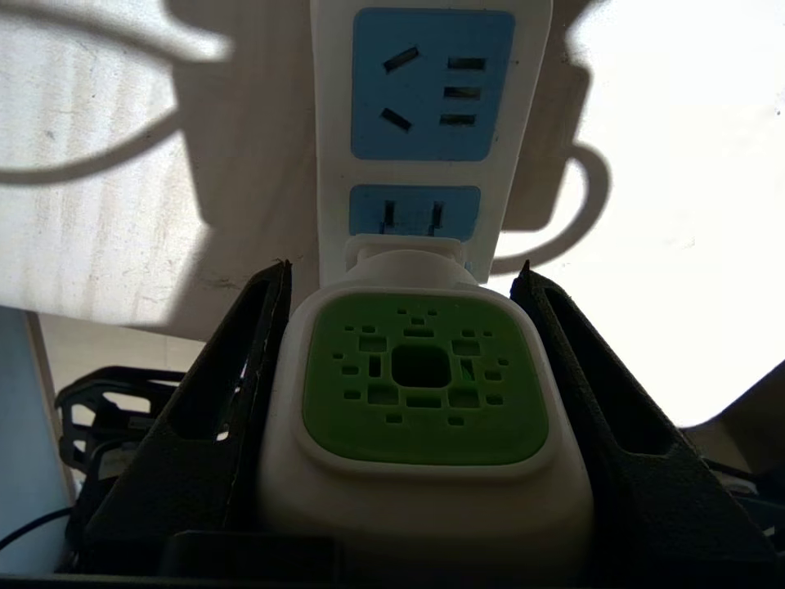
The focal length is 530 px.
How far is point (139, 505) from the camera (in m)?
0.071
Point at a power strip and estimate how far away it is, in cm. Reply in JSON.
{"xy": [426, 64], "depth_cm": 12.0}
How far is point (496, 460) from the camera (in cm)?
7.5
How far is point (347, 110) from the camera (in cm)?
12.9
